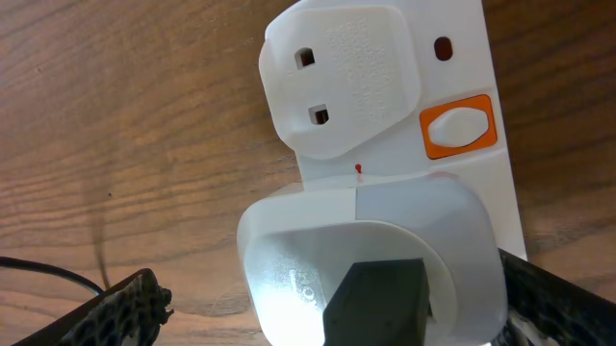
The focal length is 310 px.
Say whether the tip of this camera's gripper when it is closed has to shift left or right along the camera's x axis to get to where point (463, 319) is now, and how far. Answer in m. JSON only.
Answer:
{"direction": "right", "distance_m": 0.036}

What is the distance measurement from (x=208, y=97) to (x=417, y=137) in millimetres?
97

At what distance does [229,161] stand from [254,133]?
0.020 metres

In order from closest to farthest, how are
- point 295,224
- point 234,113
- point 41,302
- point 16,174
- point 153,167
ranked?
point 295,224 < point 234,113 < point 153,167 < point 16,174 < point 41,302

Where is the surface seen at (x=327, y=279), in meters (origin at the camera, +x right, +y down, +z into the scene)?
(0.006, 0.027, 0.077)

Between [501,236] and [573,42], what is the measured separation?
0.065 meters

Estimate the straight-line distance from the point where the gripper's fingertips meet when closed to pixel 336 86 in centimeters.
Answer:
6.2

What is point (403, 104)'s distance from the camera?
0.300 feet

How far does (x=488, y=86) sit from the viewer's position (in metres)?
0.091

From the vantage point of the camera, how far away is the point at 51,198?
0.199 m

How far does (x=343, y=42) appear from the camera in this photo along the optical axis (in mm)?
94

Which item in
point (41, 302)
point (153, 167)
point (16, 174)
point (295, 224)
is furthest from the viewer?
point (41, 302)

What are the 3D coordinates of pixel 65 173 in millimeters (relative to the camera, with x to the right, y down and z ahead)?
(-147, 1, 190)

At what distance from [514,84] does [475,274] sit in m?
0.071

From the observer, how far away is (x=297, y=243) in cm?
7.9

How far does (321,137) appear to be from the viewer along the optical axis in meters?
0.102

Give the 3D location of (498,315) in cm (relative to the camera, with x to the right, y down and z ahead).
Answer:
(4.4, 3.3, 7.1)

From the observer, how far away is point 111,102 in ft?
0.543

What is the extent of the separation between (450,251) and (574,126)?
0.073 m

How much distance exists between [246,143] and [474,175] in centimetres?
9.4

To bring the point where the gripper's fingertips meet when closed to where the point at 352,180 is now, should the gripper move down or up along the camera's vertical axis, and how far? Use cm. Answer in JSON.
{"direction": "up", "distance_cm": 3.2}

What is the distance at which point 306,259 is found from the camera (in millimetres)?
79

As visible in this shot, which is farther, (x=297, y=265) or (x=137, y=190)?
(x=137, y=190)

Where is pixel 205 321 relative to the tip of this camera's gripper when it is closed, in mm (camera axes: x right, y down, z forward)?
(-56, 50, 81)

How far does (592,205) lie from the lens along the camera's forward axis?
0.104 m

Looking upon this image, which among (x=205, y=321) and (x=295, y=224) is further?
(x=205, y=321)

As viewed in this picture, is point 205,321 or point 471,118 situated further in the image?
point 205,321
